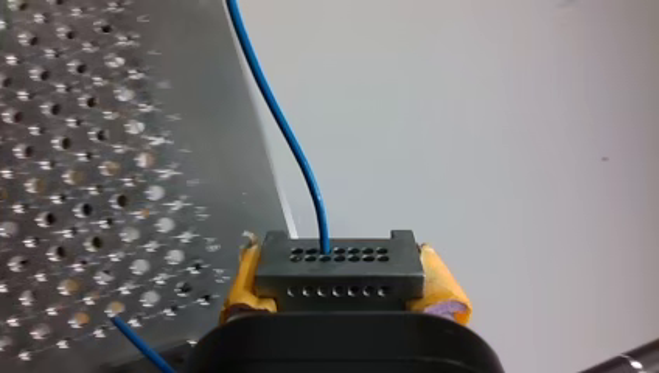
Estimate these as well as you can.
Tell me the distance between the camera and the spot at 108,167. (in cm)
about 27.3cm
Tell me if the spot at 372,22 is nearer to the camera than 80cm.
yes
Camera distance of the spot at 148,341? (in cm)
about 27.7cm
Compute the depth of the spot at 264,179 in camera coordinates. (in cm)
about 29.5cm
If I'm looking through this camera, how far away is the spot at 83,275? (in cm)
about 26.9cm
